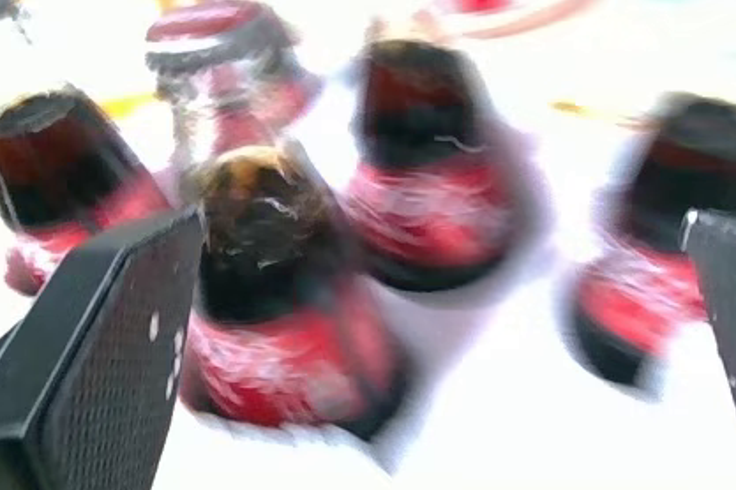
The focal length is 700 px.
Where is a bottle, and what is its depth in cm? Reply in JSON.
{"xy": [292, 348], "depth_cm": 19.4}
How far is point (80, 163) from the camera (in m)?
0.24
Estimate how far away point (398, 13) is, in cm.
23.1
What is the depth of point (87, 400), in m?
0.07
